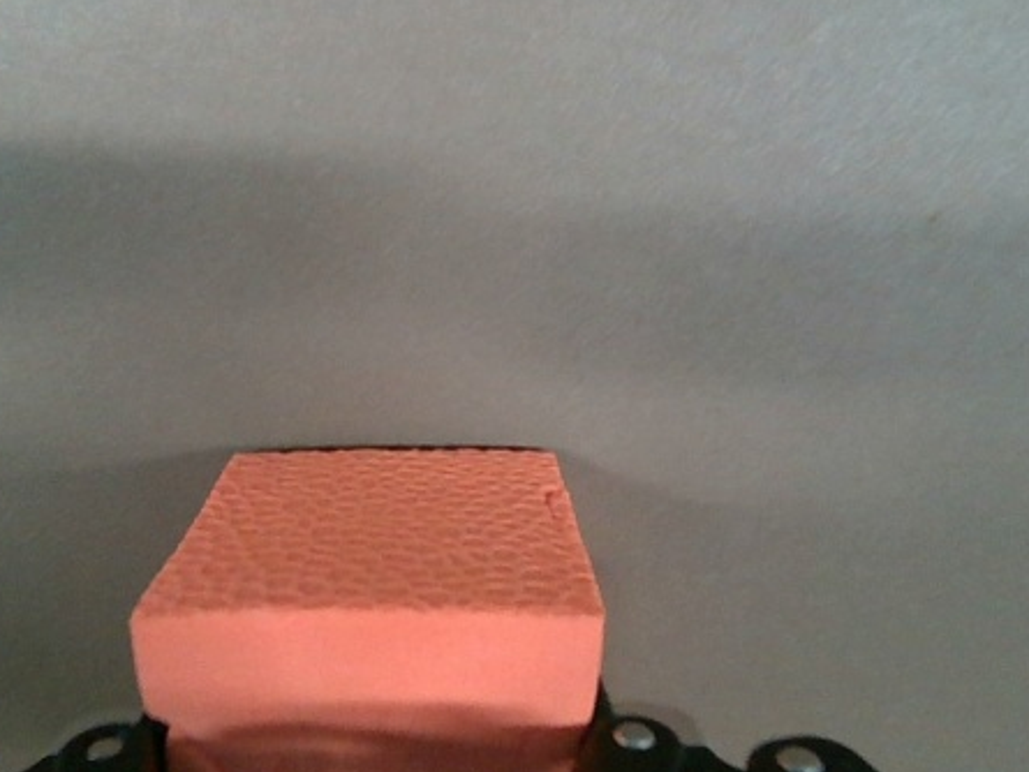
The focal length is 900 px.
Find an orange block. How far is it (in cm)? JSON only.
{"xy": [371, 602], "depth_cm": 11.7}
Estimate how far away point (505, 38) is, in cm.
15.7
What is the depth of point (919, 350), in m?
0.169
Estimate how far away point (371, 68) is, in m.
0.158
